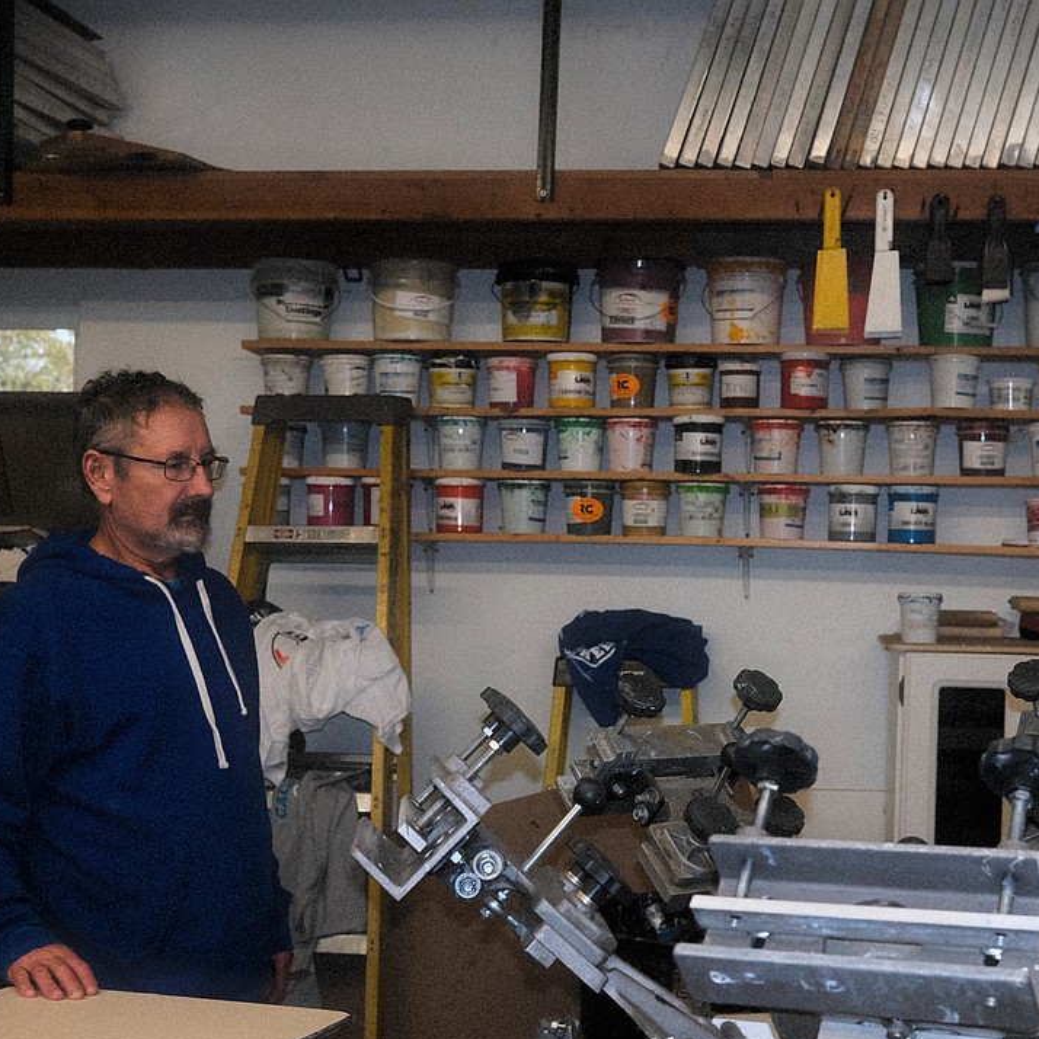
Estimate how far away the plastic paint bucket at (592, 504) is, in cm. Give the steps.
Edge pixels: (588, 480), (588, 535)
Physical size ≈ 14.5 cm
Size in the image = 535 - 480 = 55 px
Focal length ≈ 1490 px
Distance from the camera = focal length * physical size / size in the image = 1490 * 14.5 / 55 = 392.8 cm
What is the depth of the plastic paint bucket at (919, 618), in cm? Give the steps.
Edge pixels: (919, 592), (919, 644)
Physical size ≈ 13.5 cm
Size in the image = 644 - 592 = 52 px
Distance from the camera = focal length * physical size / size in the image = 1490 * 13.5 / 52 = 386.8 cm
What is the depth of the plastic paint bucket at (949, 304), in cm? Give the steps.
Edge pixels: (957, 262), (957, 346)
Physical size ≈ 21.4 cm
Size in the image = 346 - 262 = 84 px
Distance from the camera = focal length * physical size / size in the image = 1490 * 21.4 / 84 = 379.6 cm
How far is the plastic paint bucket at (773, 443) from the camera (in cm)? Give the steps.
Edge pixels: (776, 418), (776, 473)
Physical size ≈ 14.3 cm
Size in the image = 473 - 418 = 55 px
Distance from the camera = focal length * physical size / size in the image = 1490 * 14.3 / 55 = 387.4 cm
